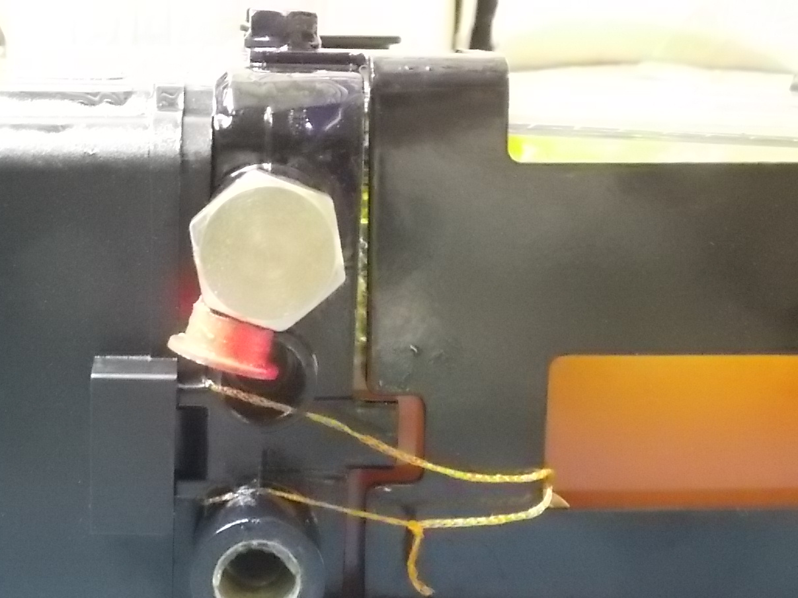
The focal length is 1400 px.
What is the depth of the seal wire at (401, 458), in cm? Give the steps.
Edge pixels: (203, 382), (553, 474)
Real size ≈ 9.3 cm
Size in pixels = sqrt((553 - 203)^2 + (474 - 382)^2) = 362 px
Distance = focal length * real size / size in pixels = 1400 * 9.3 / 362 = 36.0 cm
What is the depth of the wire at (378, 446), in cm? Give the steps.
Edge pixels: (204, 384), (552, 476)
Real size ≈ 9.2 cm
Size in pixels = sqrt((552 - 204)^2 + (476 - 384)^2) = 360 px
Distance = focal length * real size / size in pixels = 1400 * 9.2 / 360 = 35.8 cm
